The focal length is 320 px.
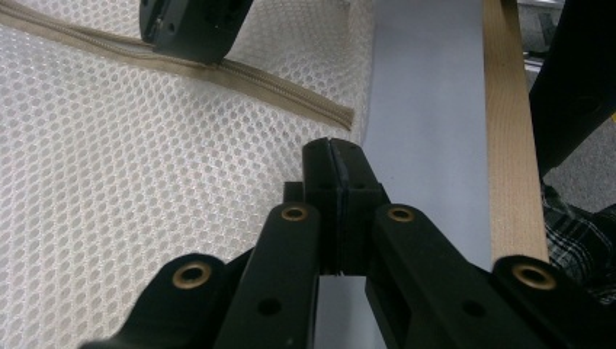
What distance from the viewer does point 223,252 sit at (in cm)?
9.6

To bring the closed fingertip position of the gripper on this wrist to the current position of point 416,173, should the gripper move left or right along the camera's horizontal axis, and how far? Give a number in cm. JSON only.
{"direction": "right", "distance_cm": 3.2}

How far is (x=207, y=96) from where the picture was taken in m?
0.124

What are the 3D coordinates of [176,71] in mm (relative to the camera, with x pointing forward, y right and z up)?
(128, -54, 42)

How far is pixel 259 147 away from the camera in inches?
4.61

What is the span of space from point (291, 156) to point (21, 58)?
0.118 metres

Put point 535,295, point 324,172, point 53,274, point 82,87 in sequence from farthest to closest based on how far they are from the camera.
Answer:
1. point 82,87
2. point 53,274
3. point 324,172
4. point 535,295

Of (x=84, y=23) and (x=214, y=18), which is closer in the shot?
(x=214, y=18)

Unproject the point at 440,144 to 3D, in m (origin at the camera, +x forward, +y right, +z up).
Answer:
(0.130, 0.055, 0.012)

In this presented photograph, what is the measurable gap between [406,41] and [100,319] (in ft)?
0.556

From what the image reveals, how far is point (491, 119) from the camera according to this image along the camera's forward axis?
15.6cm

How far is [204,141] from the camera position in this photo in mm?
118

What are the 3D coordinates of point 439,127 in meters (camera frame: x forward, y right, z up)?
(0.135, 0.056, 0.020)

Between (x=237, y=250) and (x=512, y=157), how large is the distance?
5.21 inches

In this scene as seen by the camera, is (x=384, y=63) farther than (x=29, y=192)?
Yes

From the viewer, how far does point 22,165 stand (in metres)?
0.110

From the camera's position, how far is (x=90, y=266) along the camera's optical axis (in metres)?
0.098

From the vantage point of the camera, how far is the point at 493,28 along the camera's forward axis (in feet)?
0.614

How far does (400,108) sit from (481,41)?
69 millimetres

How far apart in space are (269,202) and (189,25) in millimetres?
61

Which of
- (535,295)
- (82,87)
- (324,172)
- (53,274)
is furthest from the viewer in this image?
(82,87)

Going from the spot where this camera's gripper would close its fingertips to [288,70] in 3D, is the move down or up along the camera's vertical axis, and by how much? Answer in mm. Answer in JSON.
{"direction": "up", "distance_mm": 46}

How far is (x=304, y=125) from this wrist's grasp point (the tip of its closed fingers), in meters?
0.027

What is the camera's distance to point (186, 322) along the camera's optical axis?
41 millimetres

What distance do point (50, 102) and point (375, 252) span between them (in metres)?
0.135

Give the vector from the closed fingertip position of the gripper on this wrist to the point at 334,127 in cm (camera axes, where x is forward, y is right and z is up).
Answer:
(1.4, 0.1, 2.1)
